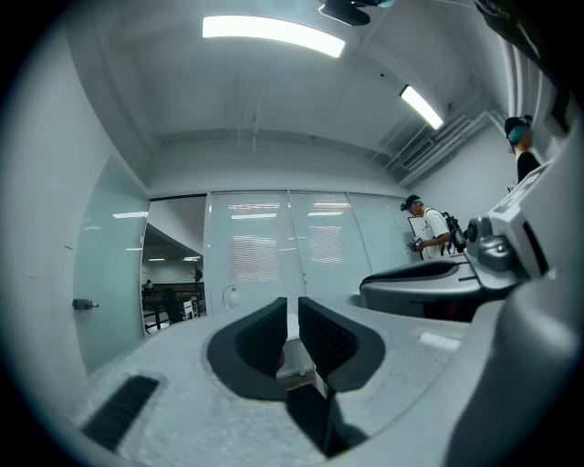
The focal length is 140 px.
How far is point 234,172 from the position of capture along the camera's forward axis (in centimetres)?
181.8

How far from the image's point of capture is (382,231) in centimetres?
220.8

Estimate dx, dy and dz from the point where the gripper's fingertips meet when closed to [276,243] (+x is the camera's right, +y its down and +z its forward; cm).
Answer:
(-20.1, 7.9, 156.9)

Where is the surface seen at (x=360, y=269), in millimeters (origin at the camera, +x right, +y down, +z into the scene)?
(985, 538, 1836)

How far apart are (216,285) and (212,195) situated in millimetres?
1141

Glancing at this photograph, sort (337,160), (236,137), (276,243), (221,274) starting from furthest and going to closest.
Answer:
(337,160), (236,137), (276,243), (221,274)

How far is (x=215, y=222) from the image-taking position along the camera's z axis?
157.1 centimetres

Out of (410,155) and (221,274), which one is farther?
(410,155)

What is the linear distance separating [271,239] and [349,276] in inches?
45.97

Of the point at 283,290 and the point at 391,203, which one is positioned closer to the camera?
the point at 283,290

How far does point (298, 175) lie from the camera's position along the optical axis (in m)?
2.096

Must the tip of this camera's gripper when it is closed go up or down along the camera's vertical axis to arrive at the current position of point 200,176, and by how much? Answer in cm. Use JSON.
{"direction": "up", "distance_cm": 84.8}

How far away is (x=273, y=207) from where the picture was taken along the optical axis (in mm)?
1830

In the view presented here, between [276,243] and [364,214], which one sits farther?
[364,214]

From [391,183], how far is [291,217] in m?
2.807

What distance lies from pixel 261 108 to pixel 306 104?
662 millimetres

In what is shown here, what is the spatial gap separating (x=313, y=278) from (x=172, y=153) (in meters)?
2.877

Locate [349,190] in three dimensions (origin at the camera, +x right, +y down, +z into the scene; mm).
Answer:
(1021, -754, 2295)

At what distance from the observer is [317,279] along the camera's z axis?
163.7cm

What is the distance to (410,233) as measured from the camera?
2.435 meters

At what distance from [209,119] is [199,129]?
0.281 m

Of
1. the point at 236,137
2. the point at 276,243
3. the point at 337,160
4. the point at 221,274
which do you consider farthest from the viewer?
the point at 337,160

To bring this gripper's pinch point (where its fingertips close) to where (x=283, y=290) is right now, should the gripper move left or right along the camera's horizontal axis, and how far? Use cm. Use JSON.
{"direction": "left", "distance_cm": 11.4}

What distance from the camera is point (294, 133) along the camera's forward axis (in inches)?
84.87

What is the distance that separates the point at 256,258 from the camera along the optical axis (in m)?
1.556

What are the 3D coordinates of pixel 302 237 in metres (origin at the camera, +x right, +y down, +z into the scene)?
(0.128, 0.068, 1.777)

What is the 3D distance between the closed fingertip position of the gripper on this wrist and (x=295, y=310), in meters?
1.595
